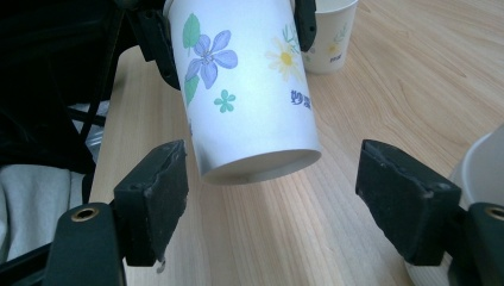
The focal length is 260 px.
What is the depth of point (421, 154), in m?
0.222
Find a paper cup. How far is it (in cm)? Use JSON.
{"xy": [237, 53], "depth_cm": 9.8}
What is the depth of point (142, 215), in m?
0.067
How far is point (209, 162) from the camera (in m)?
0.097
